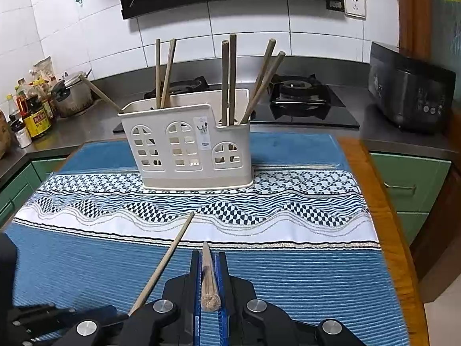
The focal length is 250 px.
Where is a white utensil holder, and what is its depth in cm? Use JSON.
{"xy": [182, 146], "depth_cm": 35.5}
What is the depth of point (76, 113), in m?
1.036
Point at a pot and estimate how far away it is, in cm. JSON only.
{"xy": [71, 94], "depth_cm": 96.3}
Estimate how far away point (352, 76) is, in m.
0.820
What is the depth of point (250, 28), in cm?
82.5
